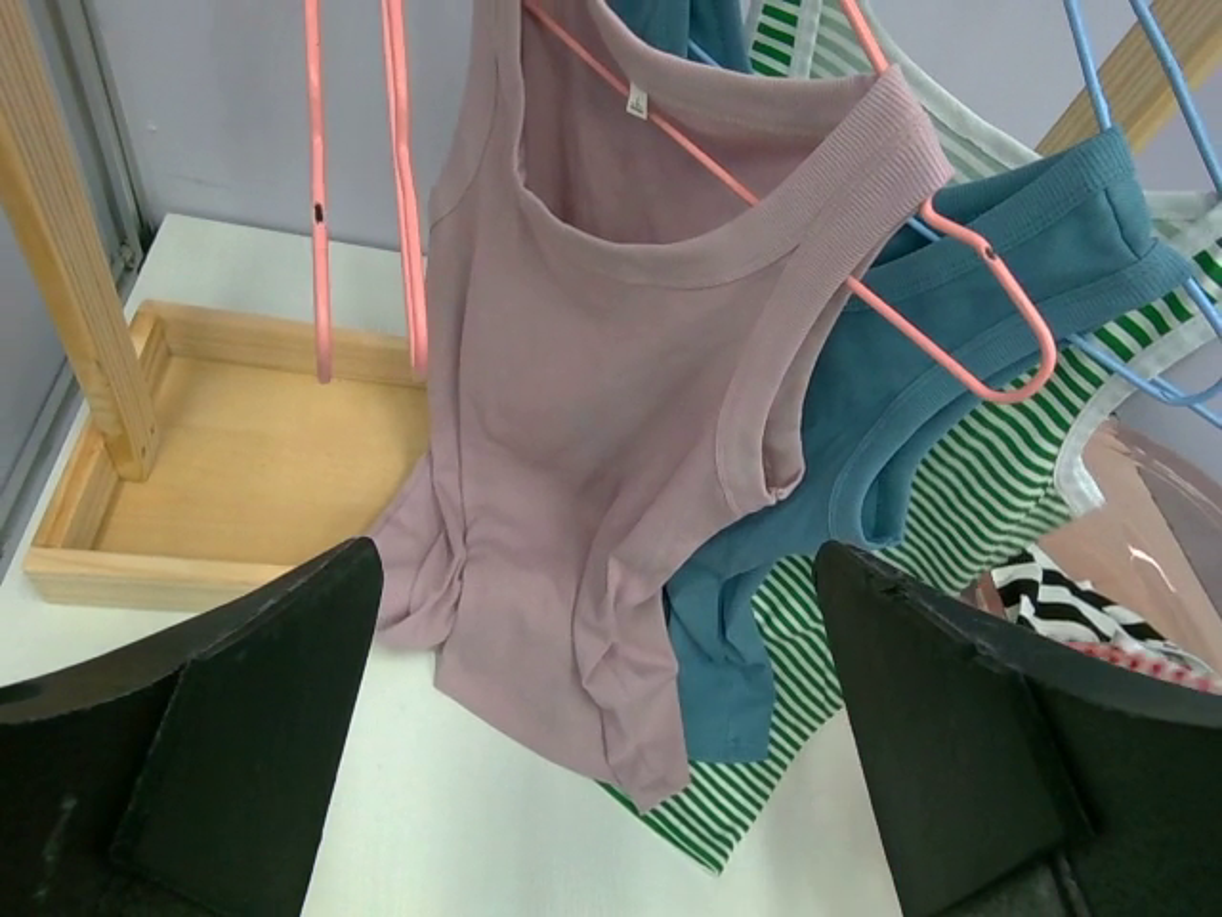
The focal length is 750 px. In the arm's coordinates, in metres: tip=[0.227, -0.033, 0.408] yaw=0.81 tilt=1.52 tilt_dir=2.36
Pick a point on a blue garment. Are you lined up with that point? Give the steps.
Blue garment: pixel (1066, 220)
Spot straight below the gripper: (435, 871)
Gap right in the image: about 0.182 m
Gap up in the image: about 0.174 m
Image right, in the arm's axes = (cos(yaw), sin(yaw)) = (cos(0.81), sin(0.81)) = (0.689, 0.724)
Image up, in the arm's axes = (-sin(yaw), cos(yaw)) = (-0.724, 0.689)
Move = gap right * image right + gap up * image up = 0.182 * (0.689, 0.724) + 0.174 * (-0.724, 0.689) = (-0.001, 0.252) m
Goal = tip + move = (0.227, -0.033) + (-0.001, 0.252) = (0.226, 0.219) m
Length of the move = sqrt((-0.001)^2 + 0.252^2) = 0.252 m
Lined up (within 0.02 m)? 0.252 >= 0.02, so no
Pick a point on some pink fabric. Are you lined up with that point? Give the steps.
Pink fabric: pixel (631, 323)
Spot straight below the gripper: (435, 871)
Gap right in the image: about 0.047 m
Gap up in the image: about 0.223 m
Image right, in the arm's axes = (cos(yaw), sin(yaw)) = (cos(0.81), sin(0.81)) = (0.689, 0.724)
Image up, in the arm's axes = (-sin(yaw), cos(yaw)) = (-0.724, 0.689)
Move = gap right * image right + gap up * image up = 0.047 * (0.689, 0.724) + 0.223 * (-0.724, 0.689) = (-0.129, 0.188) m
Goal = tip + move = (0.227, -0.033) + (-0.129, 0.188) = (0.098, 0.155) m
Length of the move = sqrt((-0.129)^2 + 0.188^2) = 0.228 m
Lined up (within 0.02 m)? 0.228 >= 0.02, so no
